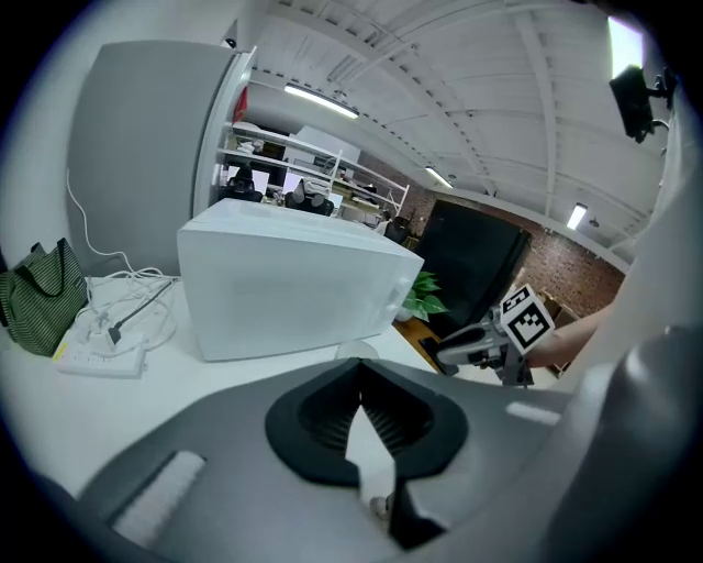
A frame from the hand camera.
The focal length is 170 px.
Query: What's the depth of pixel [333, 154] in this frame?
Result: About 263.3 centimetres.
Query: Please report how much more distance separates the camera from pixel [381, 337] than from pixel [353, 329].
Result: About 9.1 centimetres.
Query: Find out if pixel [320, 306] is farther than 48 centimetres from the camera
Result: Nope.
